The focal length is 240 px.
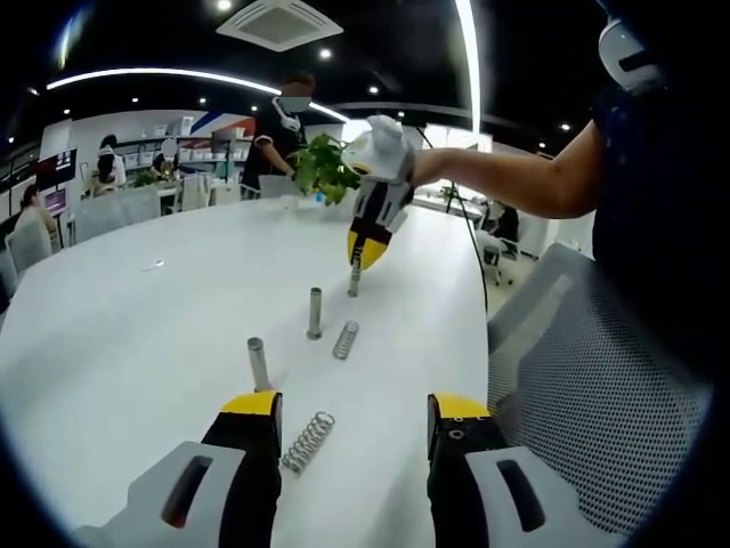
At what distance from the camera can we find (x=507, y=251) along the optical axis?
10.176 feet

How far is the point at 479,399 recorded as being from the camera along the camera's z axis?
0.653ft

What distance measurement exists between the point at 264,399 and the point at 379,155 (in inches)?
10.14

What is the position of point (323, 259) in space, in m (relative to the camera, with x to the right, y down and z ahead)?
(-0.077, -0.046, 0.487)

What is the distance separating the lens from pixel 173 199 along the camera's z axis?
1971mm

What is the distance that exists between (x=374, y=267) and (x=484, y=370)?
0.983 ft

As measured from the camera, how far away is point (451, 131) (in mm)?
4040

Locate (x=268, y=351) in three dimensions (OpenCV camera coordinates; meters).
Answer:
(-0.095, 0.071, 0.228)

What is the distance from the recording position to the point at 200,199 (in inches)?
82.50

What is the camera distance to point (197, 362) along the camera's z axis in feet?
0.620

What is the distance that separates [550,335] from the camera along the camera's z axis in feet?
0.686

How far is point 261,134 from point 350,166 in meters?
1.311

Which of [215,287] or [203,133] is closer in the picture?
[215,287]

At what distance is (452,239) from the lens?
0.871 metres

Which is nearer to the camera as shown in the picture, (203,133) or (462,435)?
(462,435)

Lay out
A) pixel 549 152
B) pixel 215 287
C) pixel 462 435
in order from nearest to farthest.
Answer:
pixel 462 435, pixel 215 287, pixel 549 152

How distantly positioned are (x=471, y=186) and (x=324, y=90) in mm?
5195

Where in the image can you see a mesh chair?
[593, 378]
